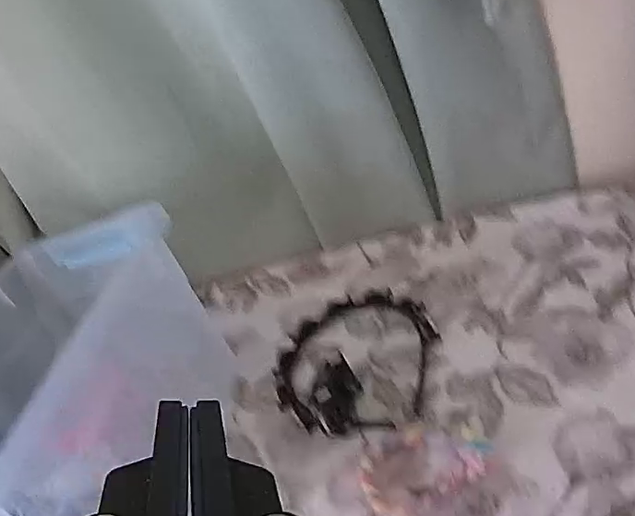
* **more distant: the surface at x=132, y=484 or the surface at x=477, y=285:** The surface at x=477, y=285.
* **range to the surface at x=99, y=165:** 473 millimeters.
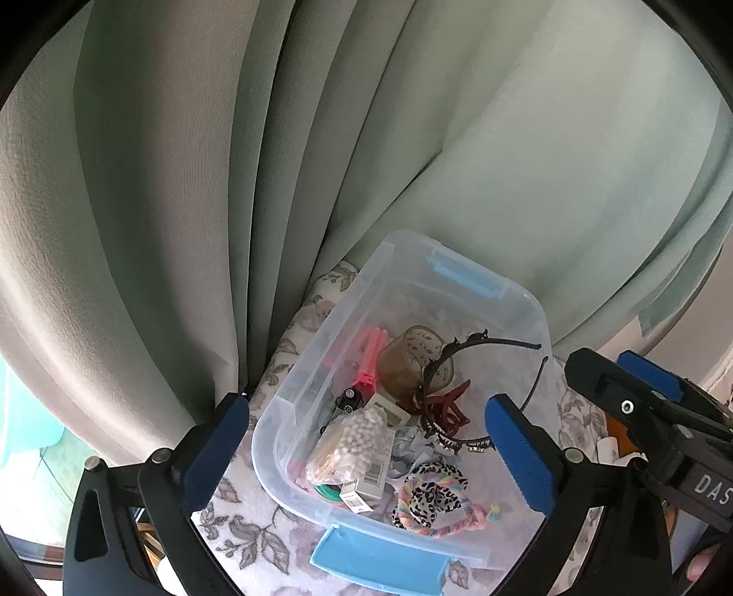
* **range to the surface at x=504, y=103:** 207 millimeters.
